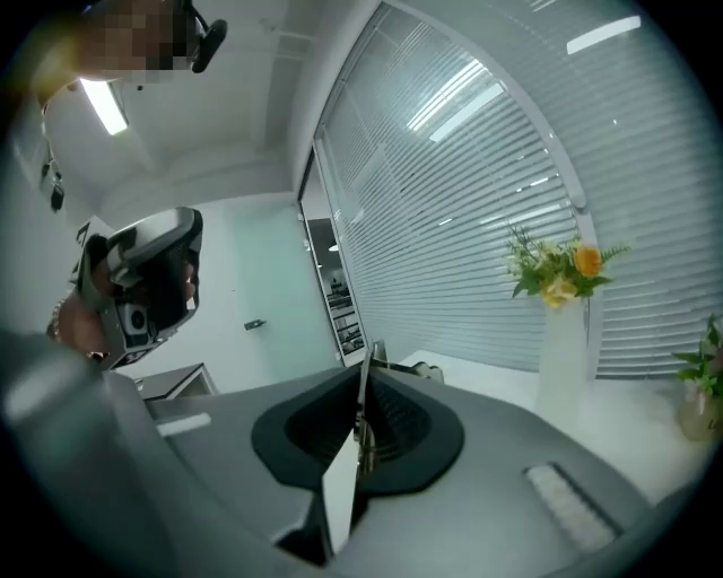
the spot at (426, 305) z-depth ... 64.1 cm
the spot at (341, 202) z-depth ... 101.9 cm
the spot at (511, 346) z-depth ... 38.2 cm
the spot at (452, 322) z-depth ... 54.9 cm
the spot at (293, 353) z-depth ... 173.0 cm
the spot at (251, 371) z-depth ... 151.7 cm
